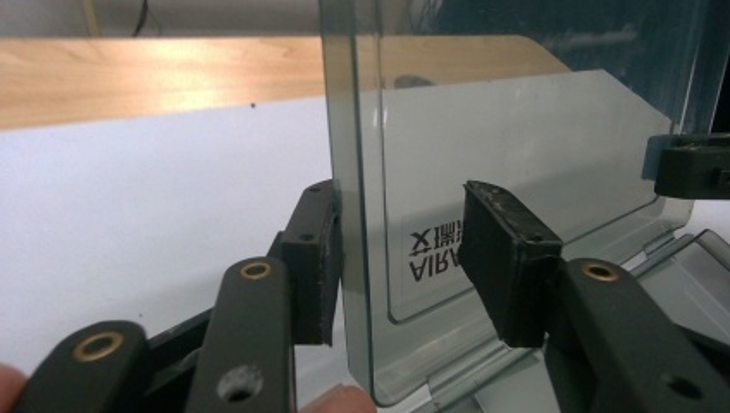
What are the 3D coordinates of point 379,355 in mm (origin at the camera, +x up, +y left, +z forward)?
(-46, -4, 114)

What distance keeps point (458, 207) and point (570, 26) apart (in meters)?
0.098

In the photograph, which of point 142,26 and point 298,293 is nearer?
point 298,293

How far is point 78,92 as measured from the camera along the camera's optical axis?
204 millimetres

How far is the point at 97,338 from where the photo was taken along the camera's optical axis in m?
0.057

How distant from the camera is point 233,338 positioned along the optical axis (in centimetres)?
5.6

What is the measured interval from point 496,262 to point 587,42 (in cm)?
13.7

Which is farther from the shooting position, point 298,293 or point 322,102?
point 322,102

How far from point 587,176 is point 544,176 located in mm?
31

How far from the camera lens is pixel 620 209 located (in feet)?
0.633

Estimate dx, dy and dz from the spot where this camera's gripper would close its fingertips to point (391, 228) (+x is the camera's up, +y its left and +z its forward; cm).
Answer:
(-0.5, 0.2, 0.6)

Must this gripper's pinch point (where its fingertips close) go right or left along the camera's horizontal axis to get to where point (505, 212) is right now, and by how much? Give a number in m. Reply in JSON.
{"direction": "right", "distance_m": 0.023}

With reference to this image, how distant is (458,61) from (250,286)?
100 mm

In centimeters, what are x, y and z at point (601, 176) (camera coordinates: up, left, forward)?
(1.5, -11.8, 18.5)

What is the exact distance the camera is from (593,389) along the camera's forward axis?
0.061m

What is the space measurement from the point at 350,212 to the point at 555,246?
49 millimetres

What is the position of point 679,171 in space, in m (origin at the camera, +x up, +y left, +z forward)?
(0.017, -0.149, 0.175)

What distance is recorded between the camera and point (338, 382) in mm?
124

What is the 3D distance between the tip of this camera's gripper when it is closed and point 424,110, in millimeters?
35

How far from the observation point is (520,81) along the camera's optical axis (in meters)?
0.149

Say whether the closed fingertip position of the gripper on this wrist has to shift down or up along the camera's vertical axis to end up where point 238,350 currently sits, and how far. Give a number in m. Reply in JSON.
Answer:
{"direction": "down", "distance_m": 0.019}

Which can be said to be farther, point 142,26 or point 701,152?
point 142,26

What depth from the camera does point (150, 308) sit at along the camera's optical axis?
4.97 inches

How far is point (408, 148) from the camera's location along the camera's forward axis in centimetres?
11.8

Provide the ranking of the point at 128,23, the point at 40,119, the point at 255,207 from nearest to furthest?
the point at 255,207 → the point at 40,119 → the point at 128,23

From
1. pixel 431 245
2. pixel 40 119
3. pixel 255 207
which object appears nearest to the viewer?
pixel 431 245
